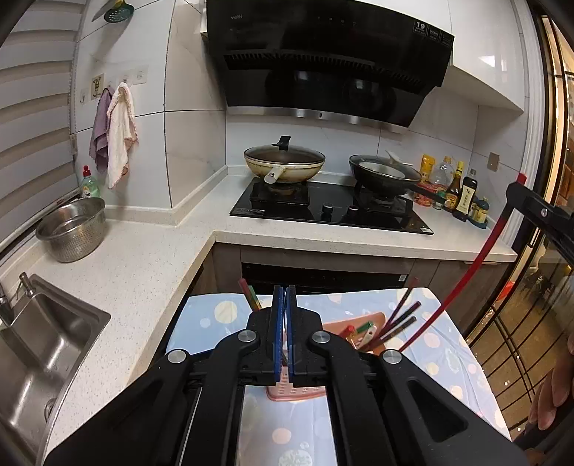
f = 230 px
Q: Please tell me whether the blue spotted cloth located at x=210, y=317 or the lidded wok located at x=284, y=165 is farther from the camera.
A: the lidded wok
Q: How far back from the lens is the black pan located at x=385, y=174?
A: approx. 75.8 centimeters
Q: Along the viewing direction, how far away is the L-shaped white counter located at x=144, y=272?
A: approx. 46.4 centimeters
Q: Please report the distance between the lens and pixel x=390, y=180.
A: approx. 75.7 centimeters
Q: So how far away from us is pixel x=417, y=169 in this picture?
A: approx. 108.3 centimeters
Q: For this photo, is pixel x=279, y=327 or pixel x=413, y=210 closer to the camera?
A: pixel x=279, y=327
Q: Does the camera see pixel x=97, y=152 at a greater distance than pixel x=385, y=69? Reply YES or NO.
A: NO
